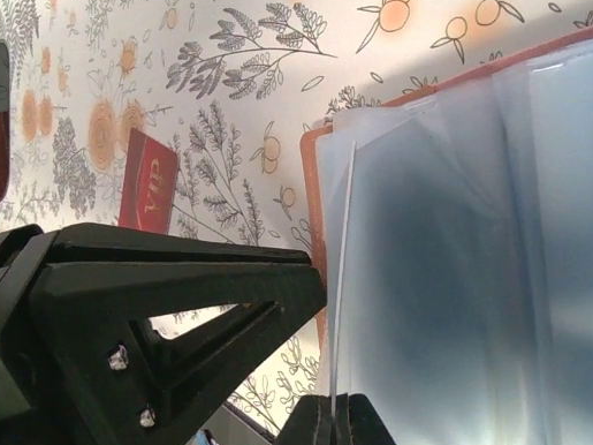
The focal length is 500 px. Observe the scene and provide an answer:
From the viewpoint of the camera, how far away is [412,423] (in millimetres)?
136

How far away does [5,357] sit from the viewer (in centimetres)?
10.7

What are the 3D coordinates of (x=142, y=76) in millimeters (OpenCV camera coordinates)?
(-79, -75, 265)

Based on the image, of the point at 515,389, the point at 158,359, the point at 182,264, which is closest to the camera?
the point at 515,389

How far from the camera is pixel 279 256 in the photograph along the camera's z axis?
0.16 meters

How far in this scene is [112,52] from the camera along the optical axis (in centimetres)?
29.1

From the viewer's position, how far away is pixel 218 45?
0.21 meters

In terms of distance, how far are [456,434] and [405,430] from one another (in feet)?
0.05

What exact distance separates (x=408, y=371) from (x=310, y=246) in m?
0.06

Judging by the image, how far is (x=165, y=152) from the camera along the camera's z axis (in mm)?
247

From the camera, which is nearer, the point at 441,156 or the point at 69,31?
the point at 441,156

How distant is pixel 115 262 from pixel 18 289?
2.4cm

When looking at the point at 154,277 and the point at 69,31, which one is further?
the point at 69,31

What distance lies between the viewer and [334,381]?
15.5 centimetres

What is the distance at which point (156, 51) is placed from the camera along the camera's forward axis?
0.829 ft

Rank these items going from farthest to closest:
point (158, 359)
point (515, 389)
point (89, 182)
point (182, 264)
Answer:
point (89, 182) → point (158, 359) → point (182, 264) → point (515, 389)

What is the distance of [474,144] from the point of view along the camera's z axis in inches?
4.79

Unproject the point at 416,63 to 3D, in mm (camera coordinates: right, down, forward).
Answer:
(34, -45, 140)

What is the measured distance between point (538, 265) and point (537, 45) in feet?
0.17

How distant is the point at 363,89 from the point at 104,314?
99 millimetres

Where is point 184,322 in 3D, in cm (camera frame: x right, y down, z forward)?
(-5.4, 4.8, 24.1)

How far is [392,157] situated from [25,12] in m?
0.39

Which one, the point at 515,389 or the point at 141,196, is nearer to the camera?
the point at 515,389
